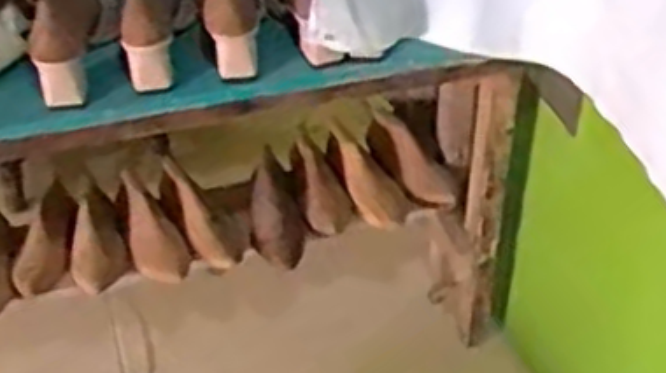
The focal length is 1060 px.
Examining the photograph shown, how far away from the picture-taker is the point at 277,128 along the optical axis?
2090 millimetres

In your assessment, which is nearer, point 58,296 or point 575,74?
point 575,74

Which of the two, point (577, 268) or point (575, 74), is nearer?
point (575, 74)

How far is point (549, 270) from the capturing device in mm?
1567

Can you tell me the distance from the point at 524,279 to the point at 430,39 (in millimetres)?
456

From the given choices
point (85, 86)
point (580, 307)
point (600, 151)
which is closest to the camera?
point (85, 86)

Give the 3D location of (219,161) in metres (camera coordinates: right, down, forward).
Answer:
(-0.219, -0.047, 2.099)

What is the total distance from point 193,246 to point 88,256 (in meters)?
0.147

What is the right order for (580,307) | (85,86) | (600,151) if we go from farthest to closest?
1. (580,307)
2. (600,151)
3. (85,86)

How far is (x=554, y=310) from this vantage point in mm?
1590

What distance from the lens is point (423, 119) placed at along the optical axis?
1.830m

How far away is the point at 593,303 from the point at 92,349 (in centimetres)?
76.3

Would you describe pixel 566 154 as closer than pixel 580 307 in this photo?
Yes

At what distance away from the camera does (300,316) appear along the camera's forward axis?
1.829 m

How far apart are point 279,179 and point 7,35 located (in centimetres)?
54.8

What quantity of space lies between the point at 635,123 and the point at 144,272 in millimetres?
740

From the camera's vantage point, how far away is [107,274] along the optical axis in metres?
1.570

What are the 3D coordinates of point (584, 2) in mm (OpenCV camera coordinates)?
(312, -228, 1303)

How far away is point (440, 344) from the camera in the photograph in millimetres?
1691

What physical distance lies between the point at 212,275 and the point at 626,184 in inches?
28.32

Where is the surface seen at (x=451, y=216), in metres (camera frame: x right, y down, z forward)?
(0.186, 0.047, 1.658)

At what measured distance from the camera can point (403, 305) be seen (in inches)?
71.97

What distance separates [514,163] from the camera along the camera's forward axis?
4.912 feet
